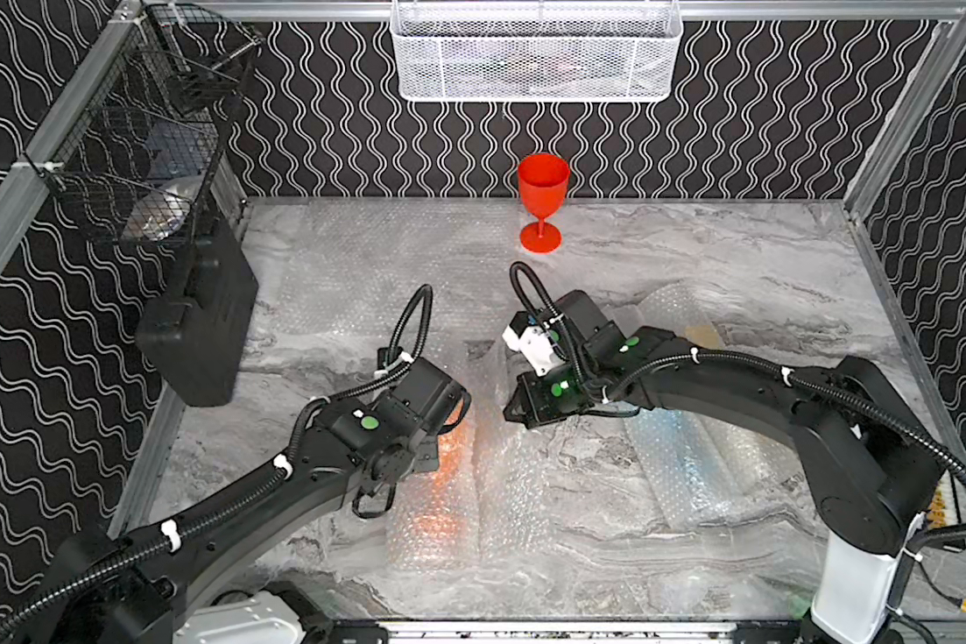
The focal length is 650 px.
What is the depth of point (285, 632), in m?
0.62
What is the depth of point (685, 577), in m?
0.82
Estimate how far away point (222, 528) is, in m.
0.47
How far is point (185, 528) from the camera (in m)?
0.45
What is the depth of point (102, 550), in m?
0.43
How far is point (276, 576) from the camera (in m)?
0.82
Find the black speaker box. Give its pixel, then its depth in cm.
(196, 328), 83.6 cm
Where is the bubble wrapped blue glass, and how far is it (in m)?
(702, 472), 0.817 m
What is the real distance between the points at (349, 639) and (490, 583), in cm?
17.9
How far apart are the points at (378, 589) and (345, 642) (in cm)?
6.7
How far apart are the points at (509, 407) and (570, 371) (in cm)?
13.7
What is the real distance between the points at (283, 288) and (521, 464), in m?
0.51
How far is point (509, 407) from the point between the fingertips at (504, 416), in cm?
2.4
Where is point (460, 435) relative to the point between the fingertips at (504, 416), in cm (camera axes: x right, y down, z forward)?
-5.9, 1.9, -2.5
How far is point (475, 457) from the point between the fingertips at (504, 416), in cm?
6.7
